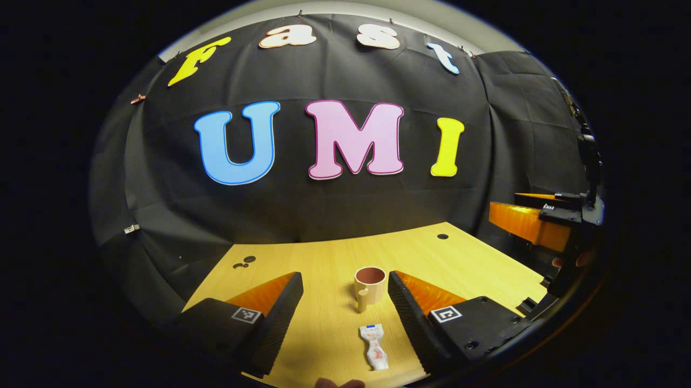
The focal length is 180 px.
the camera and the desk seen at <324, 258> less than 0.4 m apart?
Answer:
No
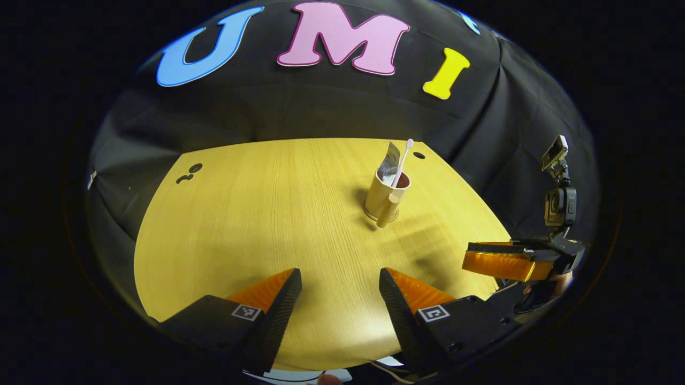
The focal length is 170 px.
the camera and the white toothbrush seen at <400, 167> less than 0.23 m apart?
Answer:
No
